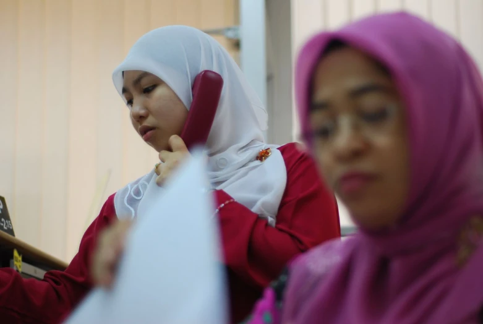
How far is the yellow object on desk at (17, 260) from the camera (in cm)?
258.2
